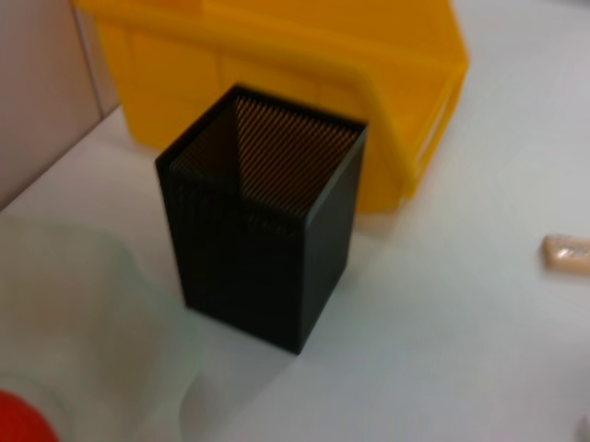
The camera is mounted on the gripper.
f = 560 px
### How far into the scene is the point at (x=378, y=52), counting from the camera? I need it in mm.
Around 408 millimeters.

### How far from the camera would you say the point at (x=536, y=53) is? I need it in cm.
Around 52.4 centimeters.

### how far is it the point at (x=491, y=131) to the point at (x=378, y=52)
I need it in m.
Estimated: 0.111 meters.

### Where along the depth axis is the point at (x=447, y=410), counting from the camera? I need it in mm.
It's about 279 millimeters away.

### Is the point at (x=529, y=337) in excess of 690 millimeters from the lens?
No.

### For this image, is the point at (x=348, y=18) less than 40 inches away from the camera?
Yes.

